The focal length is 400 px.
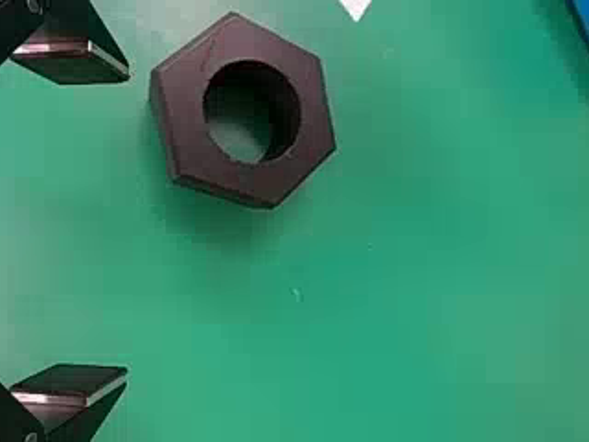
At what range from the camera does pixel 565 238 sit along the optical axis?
0.365m

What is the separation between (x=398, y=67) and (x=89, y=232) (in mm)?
235

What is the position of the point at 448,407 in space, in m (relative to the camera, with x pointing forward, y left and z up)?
(0.321, -0.128, -0.156)

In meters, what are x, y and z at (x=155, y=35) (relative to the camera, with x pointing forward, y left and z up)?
(0.236, 0.081, 0.108)

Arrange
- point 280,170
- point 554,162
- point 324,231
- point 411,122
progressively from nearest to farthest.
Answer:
point 280,170 < point 324,231 < point 411,122 < point 554,162

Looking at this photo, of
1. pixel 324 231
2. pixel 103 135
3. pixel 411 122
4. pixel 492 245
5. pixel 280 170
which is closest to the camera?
pixel 280 170

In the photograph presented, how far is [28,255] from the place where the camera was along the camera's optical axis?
21.7cm

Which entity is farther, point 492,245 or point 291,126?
point 492,245

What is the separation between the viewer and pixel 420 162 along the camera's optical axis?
301 mm

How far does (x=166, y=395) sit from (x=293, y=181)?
151 millimetres

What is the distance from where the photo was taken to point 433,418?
1.038 ft

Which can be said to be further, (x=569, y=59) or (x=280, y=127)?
(x=569, y=59)

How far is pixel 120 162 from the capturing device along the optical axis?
0.232 meters

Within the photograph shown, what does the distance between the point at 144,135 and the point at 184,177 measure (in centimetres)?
6.2

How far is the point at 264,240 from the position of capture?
0.260 m

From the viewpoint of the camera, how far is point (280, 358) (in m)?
0.267

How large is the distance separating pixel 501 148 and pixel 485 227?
0.070m

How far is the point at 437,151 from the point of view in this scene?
306mm

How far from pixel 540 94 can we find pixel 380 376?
11.20 inches

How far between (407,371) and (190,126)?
9.48 inches

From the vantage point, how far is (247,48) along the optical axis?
0.200 m

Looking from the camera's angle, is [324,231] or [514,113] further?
[514,113]

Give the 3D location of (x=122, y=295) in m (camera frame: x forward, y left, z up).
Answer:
(0.233, 0.098, -0.043)
